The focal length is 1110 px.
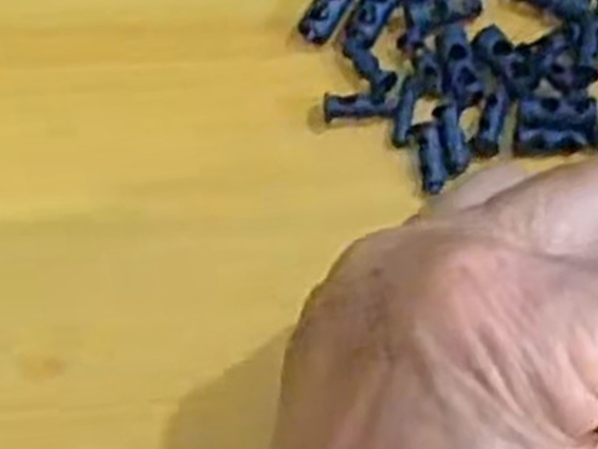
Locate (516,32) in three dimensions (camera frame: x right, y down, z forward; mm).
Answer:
(52, -46, 267)

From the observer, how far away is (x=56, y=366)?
0.787ft

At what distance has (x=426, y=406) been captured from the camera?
16.4cm

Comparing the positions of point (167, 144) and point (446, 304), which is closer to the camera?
point (446, 304)

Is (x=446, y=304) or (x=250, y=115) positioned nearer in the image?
(x=446, y=304)

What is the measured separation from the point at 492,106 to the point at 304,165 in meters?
0.046

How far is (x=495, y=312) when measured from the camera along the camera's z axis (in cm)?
16.5

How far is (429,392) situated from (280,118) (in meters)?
0.114

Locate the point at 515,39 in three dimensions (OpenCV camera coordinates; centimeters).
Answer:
(5.2, -4.4, 26.5)

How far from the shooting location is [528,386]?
6.42 inches

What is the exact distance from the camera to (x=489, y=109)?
25.8 cm

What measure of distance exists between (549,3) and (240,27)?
75mm

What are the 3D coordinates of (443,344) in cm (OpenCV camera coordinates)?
(2.2, 1.8, 16.4)

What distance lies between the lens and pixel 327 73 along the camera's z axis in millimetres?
268

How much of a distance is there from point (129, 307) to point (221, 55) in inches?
2.67

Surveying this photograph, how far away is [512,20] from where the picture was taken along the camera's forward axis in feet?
0.882

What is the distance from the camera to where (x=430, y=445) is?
0.162 m

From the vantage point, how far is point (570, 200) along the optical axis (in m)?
0.192

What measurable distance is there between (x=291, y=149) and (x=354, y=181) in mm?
17

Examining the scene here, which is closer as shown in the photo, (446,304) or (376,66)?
(446,304)

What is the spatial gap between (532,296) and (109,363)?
107 millimetres
